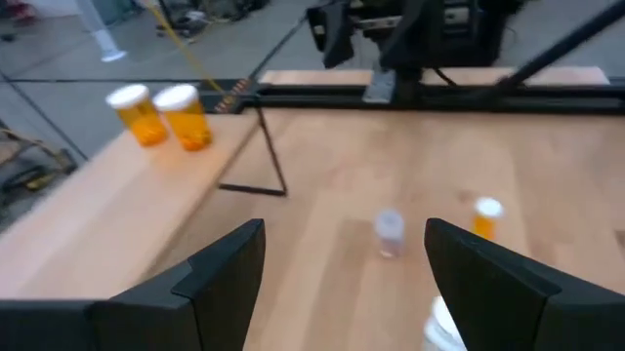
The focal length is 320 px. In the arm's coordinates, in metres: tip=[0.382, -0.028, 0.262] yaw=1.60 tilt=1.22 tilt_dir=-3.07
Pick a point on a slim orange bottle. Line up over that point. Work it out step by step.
Slim orange bottle: pixel (177, 100)
Where the gripper would land: below the image
Gap right in the image ≈ -0.163 m
Gap up in the image ≈ 0.239 m
Image right, in the arm's axes = (cos(yaw), sin(yaw)) = (cos(1.60), sin(1.60)) = (-0.029, 1.000)
Image up, in the arm's axes = (-sin(yaw), cos(yaw)) = (-1.000, -0.029)
Move = gap right * image right + gap up * image up = -0.163 * (-0.029, 1.000) + 0.239 * (-1.000, -0.029) = (-0.234, -0.170) m
Goal = tip + move = (0.382, -0.028) + (-0.234, -0.170) = (0.148, -0.198) m
Distance to move = sqrt((-0.234)^2 + (-0.170)^2) = 0.289 m
Lined up to begin with (within 0.02 m)? 0.289 >= 0.02, so no
